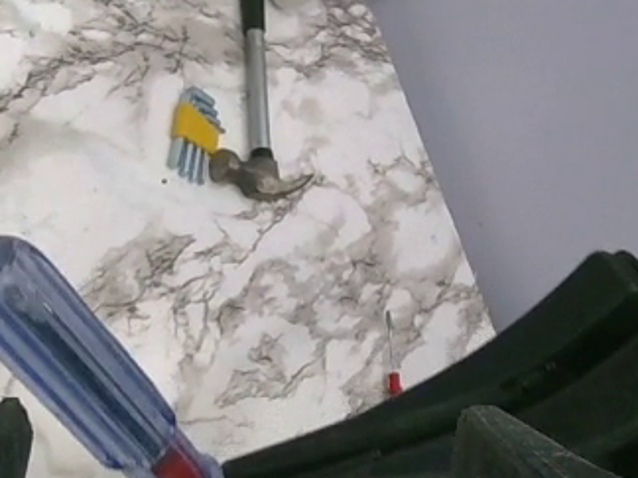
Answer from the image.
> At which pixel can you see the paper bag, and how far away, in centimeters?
This image doesn't seem to have a paper bag in it.
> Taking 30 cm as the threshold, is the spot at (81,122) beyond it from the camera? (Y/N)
Y
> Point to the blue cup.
I can't tell, because I don't see any blue cup.
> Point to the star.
I can't tell, because I don't see any star.
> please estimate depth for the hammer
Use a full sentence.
The distance from the camera to the hammer is 53.5 cm.
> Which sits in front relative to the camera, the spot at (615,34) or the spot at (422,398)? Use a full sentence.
The spot at (615,34) and the spot at (422,398) differ in depth, and the closer of them is the spot at (422,398).
